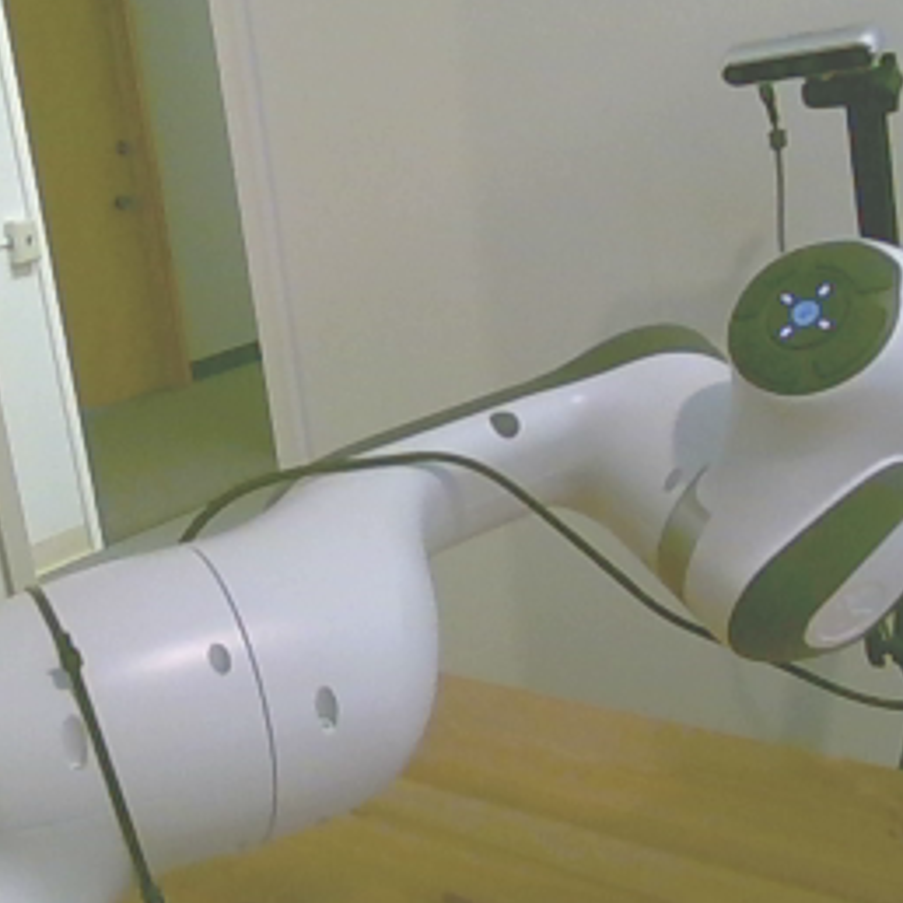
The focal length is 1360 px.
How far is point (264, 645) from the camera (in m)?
0.437
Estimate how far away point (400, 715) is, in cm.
45.7
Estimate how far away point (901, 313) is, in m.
0.506
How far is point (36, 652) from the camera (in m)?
0.421
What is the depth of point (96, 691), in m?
0.417
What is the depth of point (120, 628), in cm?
43.0
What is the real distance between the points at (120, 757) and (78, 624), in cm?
4.4
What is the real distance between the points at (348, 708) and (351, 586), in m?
0.041
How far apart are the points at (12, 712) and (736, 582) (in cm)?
29.4
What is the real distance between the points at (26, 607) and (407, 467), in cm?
17.5
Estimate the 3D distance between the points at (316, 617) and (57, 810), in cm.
10.0
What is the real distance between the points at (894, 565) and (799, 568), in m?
0.041
